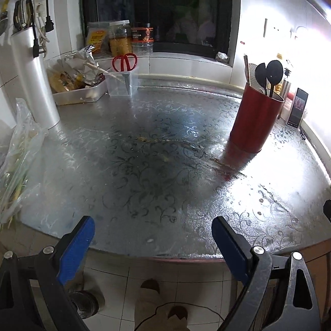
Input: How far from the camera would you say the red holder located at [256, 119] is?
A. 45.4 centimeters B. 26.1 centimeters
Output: B
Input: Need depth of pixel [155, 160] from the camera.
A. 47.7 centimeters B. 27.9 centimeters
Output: B
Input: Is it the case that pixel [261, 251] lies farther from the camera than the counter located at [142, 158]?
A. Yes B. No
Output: B
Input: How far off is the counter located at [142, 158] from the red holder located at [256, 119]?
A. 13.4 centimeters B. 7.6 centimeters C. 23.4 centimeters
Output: C
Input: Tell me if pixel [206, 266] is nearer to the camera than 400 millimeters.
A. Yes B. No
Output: B
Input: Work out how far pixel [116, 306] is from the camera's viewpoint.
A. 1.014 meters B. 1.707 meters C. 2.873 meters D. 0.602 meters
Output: D
